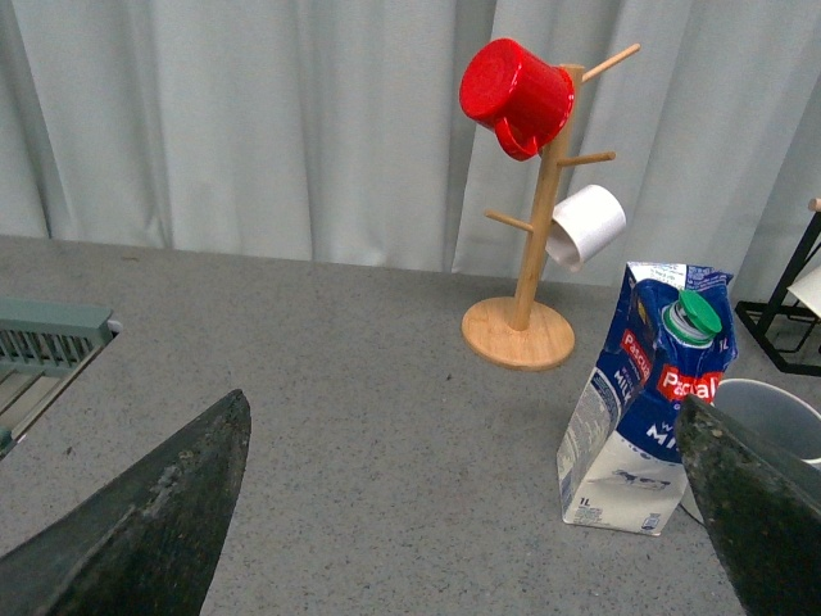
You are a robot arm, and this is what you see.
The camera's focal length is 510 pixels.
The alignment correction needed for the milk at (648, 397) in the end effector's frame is 0.136 metres right and 0.128 metres down.
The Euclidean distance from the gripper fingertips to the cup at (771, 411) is 0.412 metres.
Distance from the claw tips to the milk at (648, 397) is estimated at 0.249 metres.
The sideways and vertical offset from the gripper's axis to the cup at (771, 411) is 0.278 metres right and 0.197 metres down.
